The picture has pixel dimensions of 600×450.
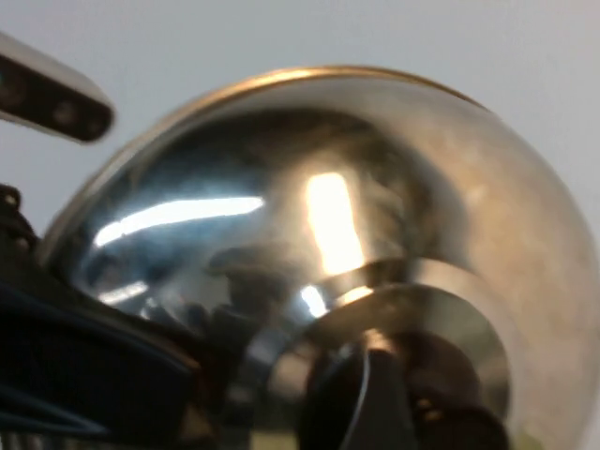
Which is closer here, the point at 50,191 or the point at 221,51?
the point at 221,51

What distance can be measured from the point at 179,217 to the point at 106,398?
0.043m

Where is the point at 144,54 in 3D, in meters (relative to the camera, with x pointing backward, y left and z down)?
(-0.526, 0.141, -0.168)

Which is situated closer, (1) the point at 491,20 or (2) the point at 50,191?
(1) the point at 491,20

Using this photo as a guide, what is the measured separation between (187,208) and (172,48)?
41.5 cm

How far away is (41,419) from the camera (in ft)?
0.397

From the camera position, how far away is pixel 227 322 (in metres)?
0.134

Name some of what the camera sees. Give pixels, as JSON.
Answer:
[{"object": "black knob", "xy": [427, 395]}]

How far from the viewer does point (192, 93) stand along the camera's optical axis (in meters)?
0.509

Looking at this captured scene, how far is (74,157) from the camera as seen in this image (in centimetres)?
62.3

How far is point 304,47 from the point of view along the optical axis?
440mm

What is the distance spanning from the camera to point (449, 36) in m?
0.388

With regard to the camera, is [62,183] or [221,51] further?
[62,183]

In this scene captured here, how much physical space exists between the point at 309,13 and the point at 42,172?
38.4 cm

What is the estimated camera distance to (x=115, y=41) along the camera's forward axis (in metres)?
0.535

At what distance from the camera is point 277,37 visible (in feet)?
1.478

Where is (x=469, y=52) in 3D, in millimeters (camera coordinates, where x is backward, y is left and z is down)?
(-386, -115, -124)

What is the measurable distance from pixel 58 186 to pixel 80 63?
152 mm
